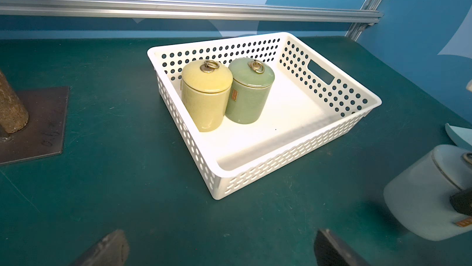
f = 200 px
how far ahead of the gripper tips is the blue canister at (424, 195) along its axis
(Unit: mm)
102
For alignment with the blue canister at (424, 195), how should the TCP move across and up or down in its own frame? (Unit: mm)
right 233 and down 84
